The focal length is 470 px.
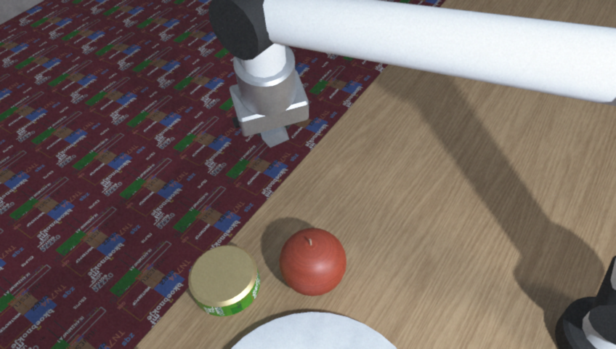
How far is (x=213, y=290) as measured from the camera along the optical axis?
561 mm

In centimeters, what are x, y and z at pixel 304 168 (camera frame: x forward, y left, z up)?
(72.7, 0.6, 1.0)

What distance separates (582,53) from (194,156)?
1.572m

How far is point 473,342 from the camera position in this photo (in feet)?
1.751

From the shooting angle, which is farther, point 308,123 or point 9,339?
point 308,123

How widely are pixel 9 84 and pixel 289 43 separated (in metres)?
2.190

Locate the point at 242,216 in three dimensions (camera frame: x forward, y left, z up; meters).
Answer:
(1.560, 0.215, -0.138)

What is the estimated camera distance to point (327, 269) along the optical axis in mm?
537

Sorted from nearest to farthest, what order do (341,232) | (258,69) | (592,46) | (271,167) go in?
(592,46) → (258,69) → (341,232) → (271,167)

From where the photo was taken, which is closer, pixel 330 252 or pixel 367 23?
pixel 367 23

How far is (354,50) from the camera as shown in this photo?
0.400 meters

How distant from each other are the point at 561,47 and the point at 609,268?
266 millimetres

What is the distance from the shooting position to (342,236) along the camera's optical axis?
25.19 inches

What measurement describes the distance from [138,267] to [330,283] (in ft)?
3.533

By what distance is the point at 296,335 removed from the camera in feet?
1.778

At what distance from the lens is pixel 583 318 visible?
1.667 ft

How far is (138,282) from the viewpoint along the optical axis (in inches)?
56.01

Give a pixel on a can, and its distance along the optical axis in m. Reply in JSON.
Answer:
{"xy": [224, 281], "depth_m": 0.568}
